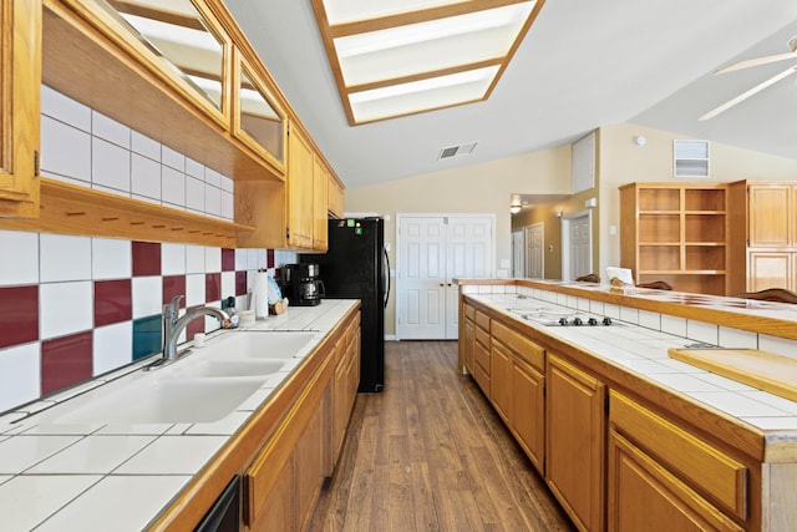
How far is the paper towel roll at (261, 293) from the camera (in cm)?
213.9
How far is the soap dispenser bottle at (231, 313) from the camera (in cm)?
191.5
